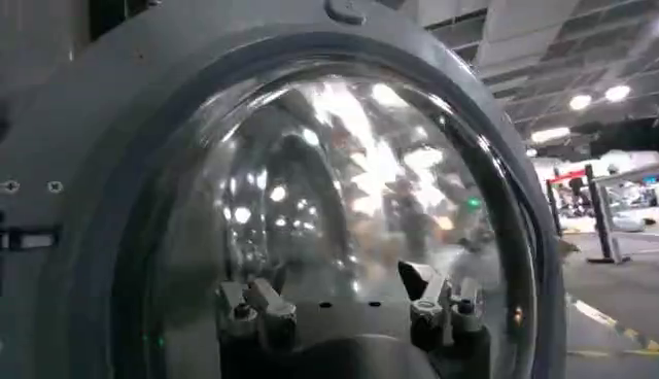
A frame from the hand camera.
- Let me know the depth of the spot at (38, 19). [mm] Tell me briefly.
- The spot at (38, 19) lies at roughly 260 mm from the camera.
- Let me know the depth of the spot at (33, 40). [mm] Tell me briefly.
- The spot at (33, 40) lies at roughly 256 mm from the camera.
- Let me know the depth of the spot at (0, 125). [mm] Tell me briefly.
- The spot at (0, 125) lies at roughly 224 mm from the camera.
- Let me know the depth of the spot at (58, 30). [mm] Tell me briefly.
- The spot at (58, 30) lies at roughly 275 mm from the camera.
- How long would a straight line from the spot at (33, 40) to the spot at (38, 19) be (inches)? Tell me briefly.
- The distance of the spot at (33, 40) from the spot at (38, 19) is about 0.7 in.
